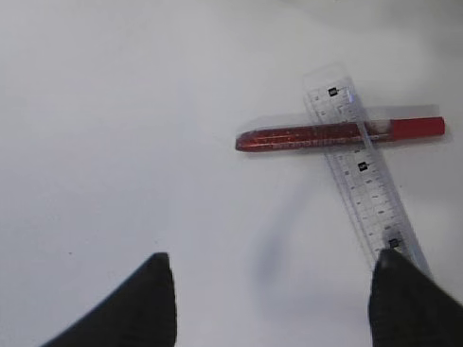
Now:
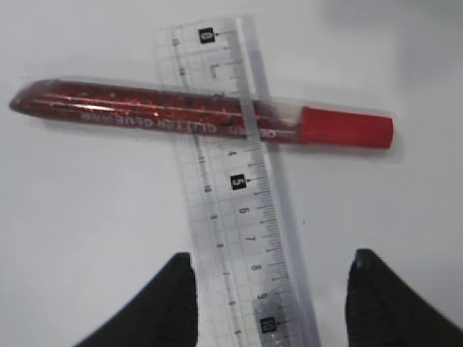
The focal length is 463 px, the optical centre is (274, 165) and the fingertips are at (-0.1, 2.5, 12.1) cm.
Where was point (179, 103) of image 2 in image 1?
[323, 130]
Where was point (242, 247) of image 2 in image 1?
[371, 202]
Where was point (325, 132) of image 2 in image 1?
[406, 131]
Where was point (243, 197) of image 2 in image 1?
[367, 174]
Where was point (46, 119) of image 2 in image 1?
[255, 152]
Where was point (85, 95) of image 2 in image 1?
[273, 134]
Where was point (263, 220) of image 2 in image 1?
[380, 185]
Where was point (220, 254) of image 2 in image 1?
[359, 208]
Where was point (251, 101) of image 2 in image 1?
[362, 121]
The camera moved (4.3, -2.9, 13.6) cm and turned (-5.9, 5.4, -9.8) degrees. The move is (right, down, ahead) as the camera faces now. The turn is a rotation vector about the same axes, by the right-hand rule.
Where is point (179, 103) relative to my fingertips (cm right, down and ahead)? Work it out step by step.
In image 1: (323, 130)
Lens distortion: small
Corrected for the turn = (323, 130) rotated by (5.9, -5.4, 9.8) degrees = (289, 87)
Shift in x = 289 - 179 = 110 px
Pixels from centre = 289 - 274 = 15 px
Depth = (focal length * move right - pixels from centre * move ahead) / shift = (463 * 4.3 - 15 * 13.6) / 110 = (1990.9 - 204) / 110 = 1786.9 / 110 = 16.2 cm
Right of the camera = (x - centre x) * depth / focal length = (179 - 274) * 16.2 / 463 = -3.3 cm
Down from the camera = (y - centre y) * depth / focal length = (103 - 165) * 16.2 / 463 = -2.2 cm
Offset = (right, down, depth) - fingertips = (-3.3, -2.2, 16.2) - (-0.1, 2.5, 12.1) = (-3.2, -4.7, 4.1) cm
Would closing now pinch that exact spot? no
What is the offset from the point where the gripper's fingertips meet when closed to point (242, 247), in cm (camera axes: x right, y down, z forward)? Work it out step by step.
In image 1: (371, 202)
Lens distortion: small
Corrected for the turn = (371, 202) rotated by (5.9, -5.4, 9.8) degrees = (323, 166)
Shift in x = 323 - 242 = 81 px
Pixels from centre = 323 - 274 = 49 px
Depth = (focal length * move right - pixels from centre * move ahead) / shift = (463 * 4.3 - 49 * 13.6) / 81 = (1990.9 - 666.4) / 81 = 1324.5 / 81 = 16.4 cm
Right of the camera = (x - centre x) * depth / focal length = (242 - 274) * 16.4 / 463 = -1.1 cm
Down from the camera = (y - centre y) * depth / focal length = (247 - 165) * 16.4 / 463 = 2.9 cm
Offset = (right, down, depth) - fingertips = (-1.1, 2.9, 16.4) - (-0.1, 2.5, 12.1) = (-1.0, 0.4, 4.3) cm
Would closing now pinch that exact spot? no
